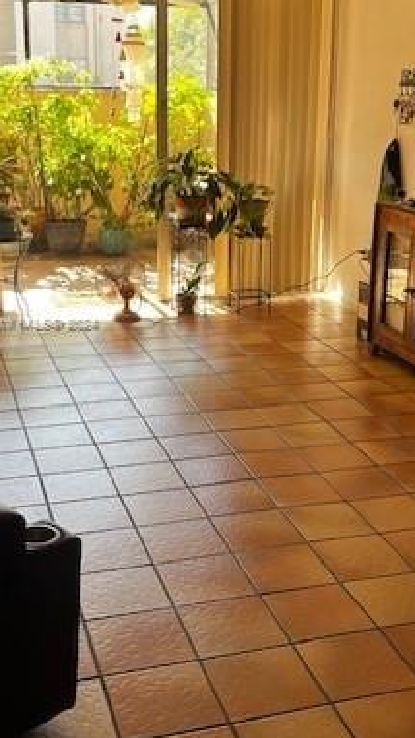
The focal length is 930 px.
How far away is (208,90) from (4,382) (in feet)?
9.69

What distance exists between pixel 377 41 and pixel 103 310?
8.02 ft

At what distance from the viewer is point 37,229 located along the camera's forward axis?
7.80 meters

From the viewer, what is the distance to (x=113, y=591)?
278cm

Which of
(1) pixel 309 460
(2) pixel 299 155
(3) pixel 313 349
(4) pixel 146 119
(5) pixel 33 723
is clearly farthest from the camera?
(4) pixel 146 119

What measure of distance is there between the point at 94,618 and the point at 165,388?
6.62ft

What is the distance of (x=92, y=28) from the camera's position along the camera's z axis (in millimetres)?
8110

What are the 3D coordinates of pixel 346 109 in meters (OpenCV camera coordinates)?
(0.91, -1.71, 6.04)

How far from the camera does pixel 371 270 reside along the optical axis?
510 cm

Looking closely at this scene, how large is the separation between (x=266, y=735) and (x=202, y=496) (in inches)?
49.2

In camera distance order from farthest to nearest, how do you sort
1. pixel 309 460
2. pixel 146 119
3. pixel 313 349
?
pixel 146 119
pixel 313 349
pixel 309 460

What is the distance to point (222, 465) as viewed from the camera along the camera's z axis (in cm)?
366

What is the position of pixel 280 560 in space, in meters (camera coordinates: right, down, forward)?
(0.23, 0.60, 2.96)

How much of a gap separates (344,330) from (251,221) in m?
0.90

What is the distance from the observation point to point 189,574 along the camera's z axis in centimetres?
287

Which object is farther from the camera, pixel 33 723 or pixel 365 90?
pixel 365 90

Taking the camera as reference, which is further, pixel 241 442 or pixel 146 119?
pixel 146 119

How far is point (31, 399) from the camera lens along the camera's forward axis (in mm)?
4359

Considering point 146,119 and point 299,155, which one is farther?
point 146,119

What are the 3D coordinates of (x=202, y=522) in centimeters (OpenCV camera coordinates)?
(-2, 52, 320)

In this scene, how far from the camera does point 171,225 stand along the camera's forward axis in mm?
6193

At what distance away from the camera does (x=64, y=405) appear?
169 inches

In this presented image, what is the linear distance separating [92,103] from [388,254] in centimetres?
377
